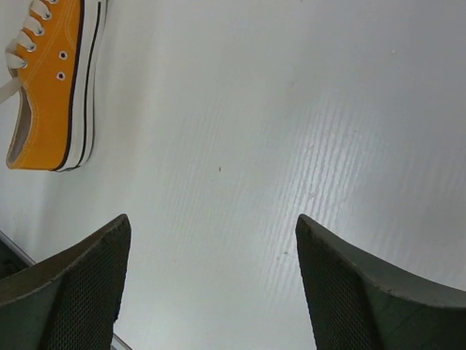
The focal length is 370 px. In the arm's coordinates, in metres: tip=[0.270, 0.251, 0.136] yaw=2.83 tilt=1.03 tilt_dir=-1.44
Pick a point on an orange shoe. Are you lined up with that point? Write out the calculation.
Orange shoe: at (52, 55)
Spot straight below the gripper: (318, 204)
Offset right in the picture ~ -0.234 m
Offset up in the picture ~ 0.135 m
Picture right, in the arm's axes = (cos(yaw), sin(yaw)) = (cos(2.83), sin(2.83)) = (-0.952, 0.307)
Picture up, in the arm's axes = (-sin(yaw), cos(yaw)) = (-0.307, -0.952)
Move = offset right * picture right + offset up * picture up = -0.234 * (-0.952, 0.307) + 0.135 * (-0.307, -0.952) = (0.181, -0.200) m
New position = tip + move = (0.270, 0.251) + (0.181, -0.200) = (0.451, 0.051) m
Length of the move = sqrt(0.181**2 + (-0.200)**2) = 0.270 m
Lined up (within 0.02 m)? 0.270 >= 0.02, so no
